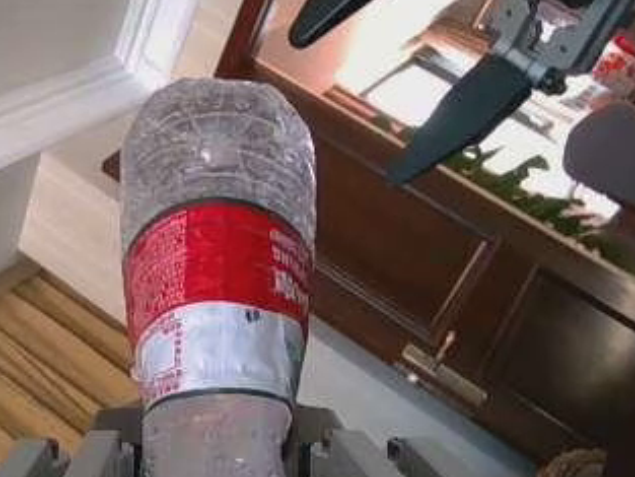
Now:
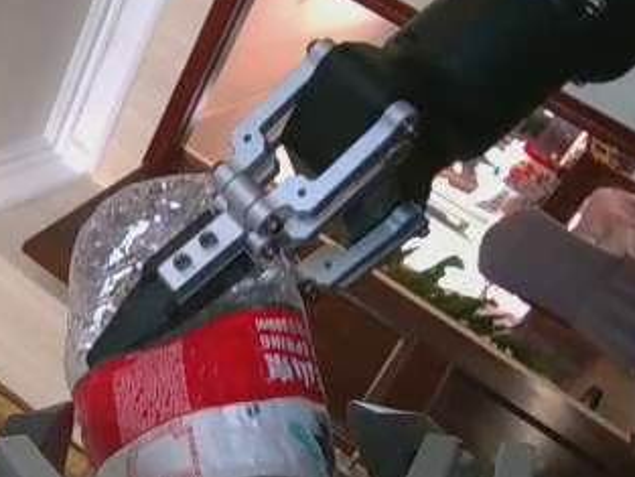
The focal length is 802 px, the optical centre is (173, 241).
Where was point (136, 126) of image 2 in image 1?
[207, 40]
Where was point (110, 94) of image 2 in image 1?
[179, 9]
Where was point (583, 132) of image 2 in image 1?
out of view
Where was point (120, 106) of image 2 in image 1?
[189, 21]
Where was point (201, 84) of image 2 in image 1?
out of view
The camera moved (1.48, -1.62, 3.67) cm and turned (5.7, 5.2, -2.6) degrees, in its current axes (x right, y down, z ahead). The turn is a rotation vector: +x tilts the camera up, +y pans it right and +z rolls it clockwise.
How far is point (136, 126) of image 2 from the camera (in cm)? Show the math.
In image 1: (207, 40)
Lens distortion: small
Corrected for the turn = (207, 40) rotated by (-5.7, -5.2, 2.6) degrees = (141, 123)
Parallax in x = 141 - 136 = 5 px, too small to triangulate
Depth by eye ≈ 295.4 cm
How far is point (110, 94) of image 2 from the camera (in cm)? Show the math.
In image 1: (179, 9)
Lens distortion: small
Corrected for the turn = (179, 9) rotated by (-5.7, -5.2, 2.6) degrees = (115, 92)
Parallax in x = 115 - 110 = 5 px, too small to triangulate
Depth by eye ≈ 293.4 cm
